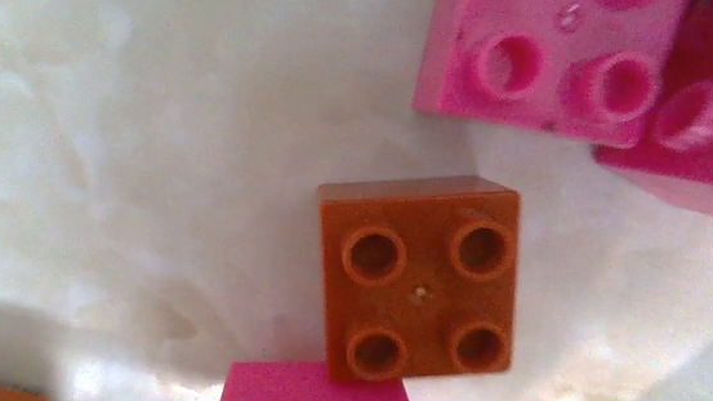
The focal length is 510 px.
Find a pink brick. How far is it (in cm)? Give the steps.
Pixel: (552, 34)
Opposite edges: (436, 2), (671, 44)
Apparent span = sqrt((671 - 436)^2 + (44 - 2)^2) = 239 px
Actual span: about 3.4 cm
Depth = focal length * actual span / apparent span = 510 * 3.4 / 239 = 7.3 cm
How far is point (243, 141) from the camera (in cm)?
9.4
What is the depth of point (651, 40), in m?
0.070
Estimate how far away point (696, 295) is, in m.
0.103
